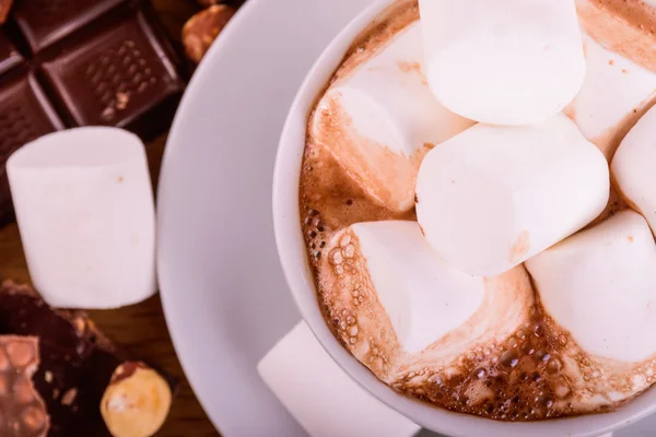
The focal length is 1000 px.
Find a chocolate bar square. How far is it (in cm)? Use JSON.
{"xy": [114, 75], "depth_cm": 18.2}
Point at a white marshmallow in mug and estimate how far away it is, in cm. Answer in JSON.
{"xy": [386, 121], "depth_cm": 13.5}
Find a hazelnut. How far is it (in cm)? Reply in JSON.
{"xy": [203, 28], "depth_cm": 18.3}
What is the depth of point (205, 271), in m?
0.169
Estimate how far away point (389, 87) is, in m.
0.136
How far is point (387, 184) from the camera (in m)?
0.141
